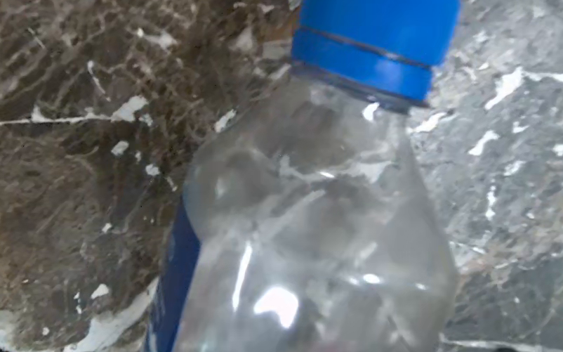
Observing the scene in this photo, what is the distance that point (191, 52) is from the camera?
0.120 metres

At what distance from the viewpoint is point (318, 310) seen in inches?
3.39

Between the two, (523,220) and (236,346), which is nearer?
(236,346)

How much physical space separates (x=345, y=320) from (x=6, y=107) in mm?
99

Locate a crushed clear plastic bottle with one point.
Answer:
[307,272]

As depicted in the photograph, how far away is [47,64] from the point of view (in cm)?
11.7

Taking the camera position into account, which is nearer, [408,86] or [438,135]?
[408,86]

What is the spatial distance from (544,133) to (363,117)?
0.075 metres

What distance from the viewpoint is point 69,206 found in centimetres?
13.0

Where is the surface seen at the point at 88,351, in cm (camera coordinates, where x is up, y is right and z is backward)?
(-4.8, -5.9, -14.6)

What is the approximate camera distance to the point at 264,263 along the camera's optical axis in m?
0.083

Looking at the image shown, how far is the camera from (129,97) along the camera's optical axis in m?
0.122

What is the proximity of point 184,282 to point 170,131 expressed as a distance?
0.051 m

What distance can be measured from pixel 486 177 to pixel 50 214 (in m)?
0.125

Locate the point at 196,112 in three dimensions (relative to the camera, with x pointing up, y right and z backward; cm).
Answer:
(1.7, -2.3, -12.5)

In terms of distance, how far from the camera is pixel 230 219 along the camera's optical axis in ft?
0.275

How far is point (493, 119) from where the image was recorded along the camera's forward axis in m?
0.135
